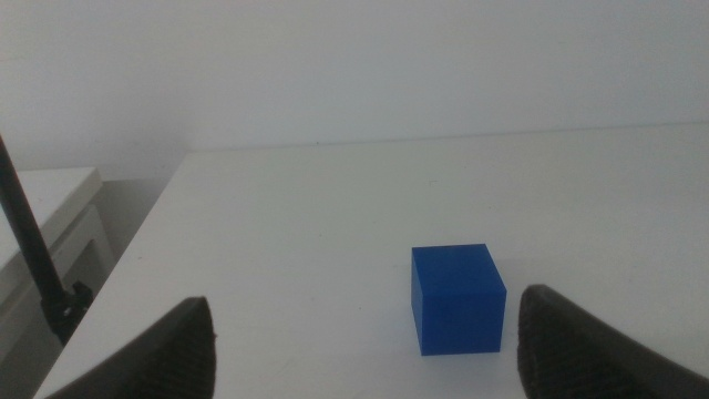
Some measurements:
> Looking at the image, how far left or right of the fingertips is the blue cube at (x=456, y=298)? (in inches)
Right by 2.2 inches
> Estimate how much forward motion is left before the fingertips draw level with the blue cube at (x=456, y=298). (in inches)
6.0 inches
